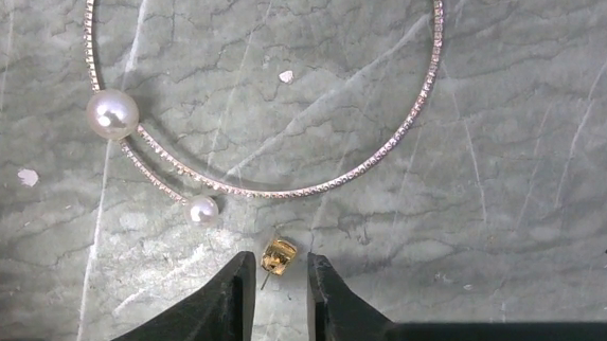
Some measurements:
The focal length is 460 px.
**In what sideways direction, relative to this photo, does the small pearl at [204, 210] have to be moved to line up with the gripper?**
right

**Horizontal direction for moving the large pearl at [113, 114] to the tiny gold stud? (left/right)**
right

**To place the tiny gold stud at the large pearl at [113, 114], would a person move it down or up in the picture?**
up

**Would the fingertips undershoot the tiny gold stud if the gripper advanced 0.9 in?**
No

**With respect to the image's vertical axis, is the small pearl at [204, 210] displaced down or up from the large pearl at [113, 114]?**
down

